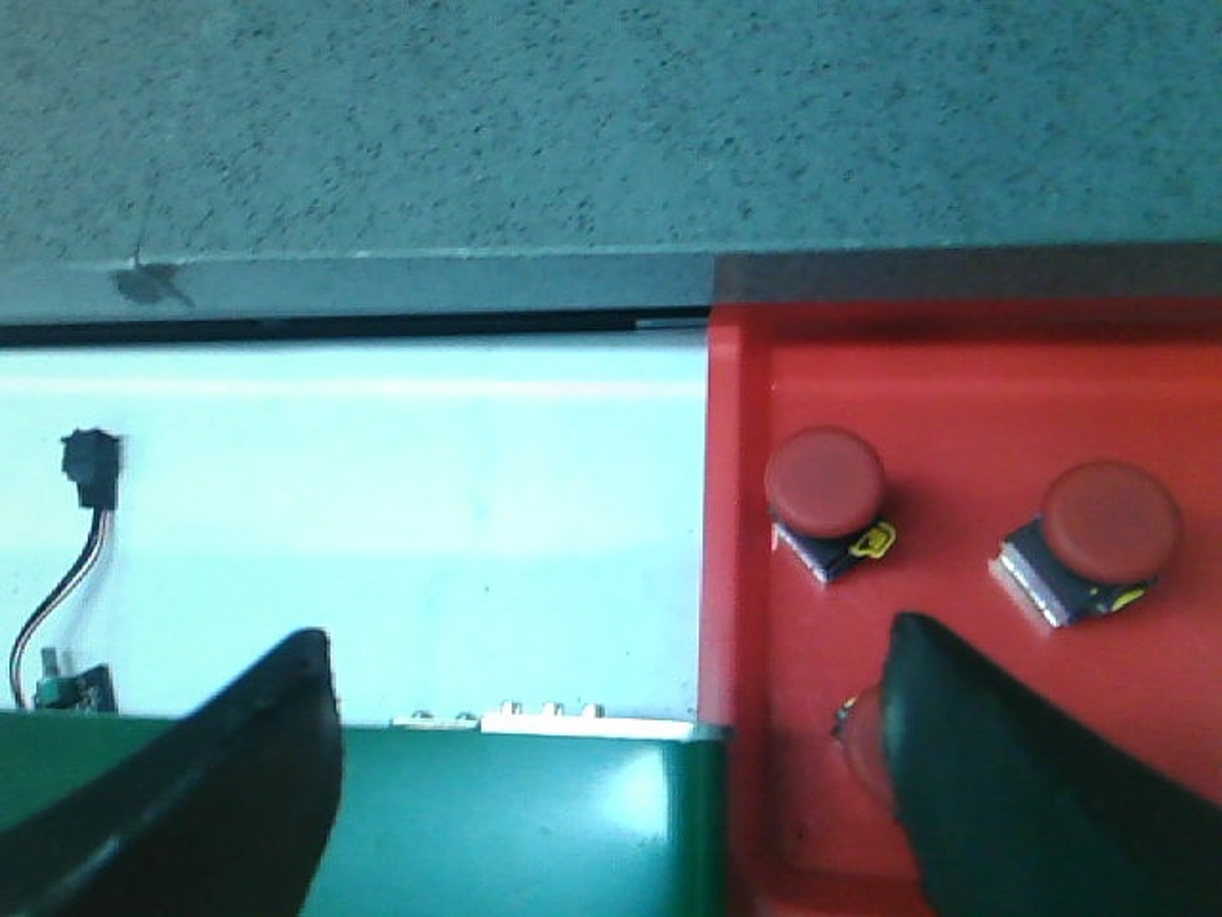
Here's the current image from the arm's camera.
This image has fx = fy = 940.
- Which side of the photo is the red tray @ (x=978, y=400) on, right or left?
- right
- Facing the same way as the lens, would the red button @ (x=1110, y=514) be off to your right or left?
- right
